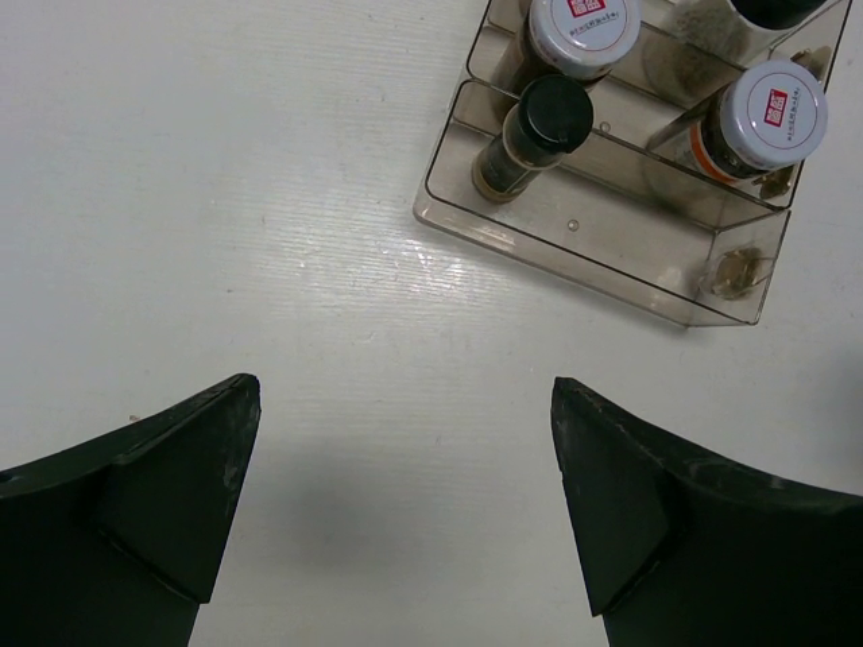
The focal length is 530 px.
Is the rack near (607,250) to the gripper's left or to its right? My answer: right.
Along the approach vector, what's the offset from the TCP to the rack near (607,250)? Estimated 21.1cm.
